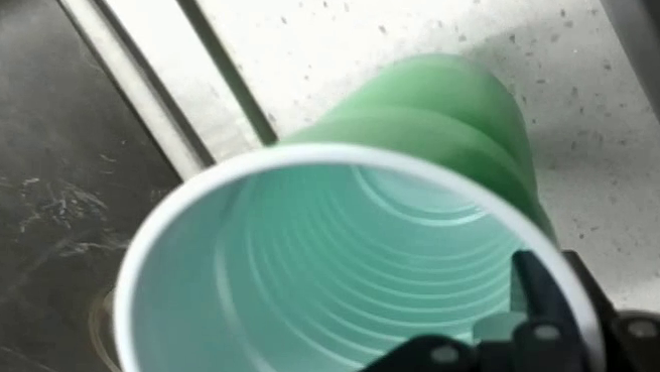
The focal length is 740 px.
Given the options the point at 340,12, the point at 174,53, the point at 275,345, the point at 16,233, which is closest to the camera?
the point at 275,345

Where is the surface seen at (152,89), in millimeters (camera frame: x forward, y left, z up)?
(301, 69, 38)

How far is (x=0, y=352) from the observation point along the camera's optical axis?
1.908 feet

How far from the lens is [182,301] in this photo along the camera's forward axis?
0.547ft

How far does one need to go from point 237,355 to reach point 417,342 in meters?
0.071

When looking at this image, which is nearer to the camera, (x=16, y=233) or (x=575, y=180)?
(x=575, y=180)

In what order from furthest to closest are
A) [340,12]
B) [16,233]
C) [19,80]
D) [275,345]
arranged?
[16,233], [19,80], [340,12], [275,345]

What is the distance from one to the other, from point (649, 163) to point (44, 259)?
420 millimetres

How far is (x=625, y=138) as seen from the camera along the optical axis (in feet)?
0.860

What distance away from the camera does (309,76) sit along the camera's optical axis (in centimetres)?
28.2

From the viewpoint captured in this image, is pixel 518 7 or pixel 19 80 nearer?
pixel 518 7

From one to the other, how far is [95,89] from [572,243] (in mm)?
302

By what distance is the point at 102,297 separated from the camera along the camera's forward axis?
544mm

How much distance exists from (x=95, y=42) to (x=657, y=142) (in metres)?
0.218

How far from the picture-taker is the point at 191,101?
0.298 meters

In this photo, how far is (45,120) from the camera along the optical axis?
0.478 metres

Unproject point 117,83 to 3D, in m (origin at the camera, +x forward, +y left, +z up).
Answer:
(0.307, 0.083, 0.041)

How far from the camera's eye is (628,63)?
9.83 inches

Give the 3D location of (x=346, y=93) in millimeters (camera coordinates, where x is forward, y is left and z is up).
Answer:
(281, -7, 35)

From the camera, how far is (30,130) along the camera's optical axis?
484mm

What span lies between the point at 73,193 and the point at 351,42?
293mm

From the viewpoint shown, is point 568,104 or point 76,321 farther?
point 76,321
